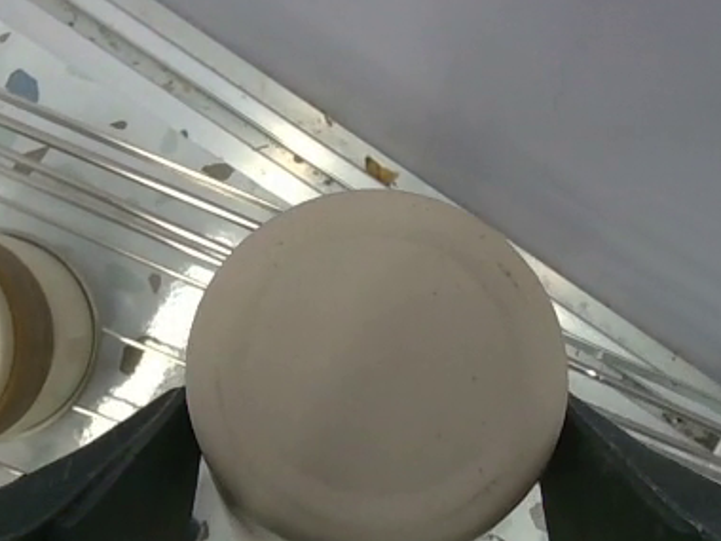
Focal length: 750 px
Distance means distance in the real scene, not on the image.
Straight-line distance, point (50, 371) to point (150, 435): 130 millimeters.
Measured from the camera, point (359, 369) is 116 millimeters away.
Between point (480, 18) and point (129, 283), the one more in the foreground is point (480, 18).
